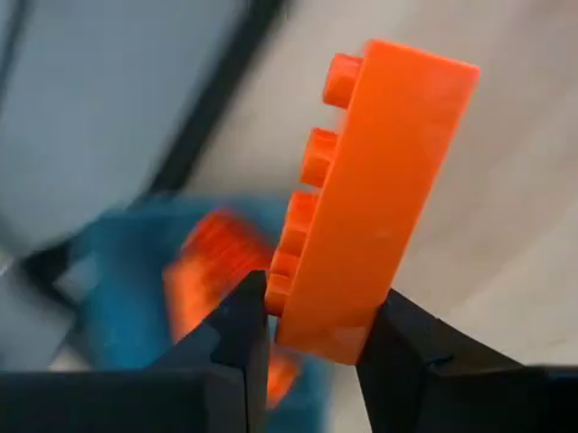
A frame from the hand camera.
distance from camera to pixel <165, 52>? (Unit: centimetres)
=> about 26.6 cm
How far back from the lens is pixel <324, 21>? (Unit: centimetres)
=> about 23.2 cm
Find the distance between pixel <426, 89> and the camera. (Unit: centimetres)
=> about 7.0 cm
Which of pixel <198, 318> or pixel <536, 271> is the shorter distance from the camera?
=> pixel <536, 271>
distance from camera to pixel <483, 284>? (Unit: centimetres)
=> about 24.4 cm
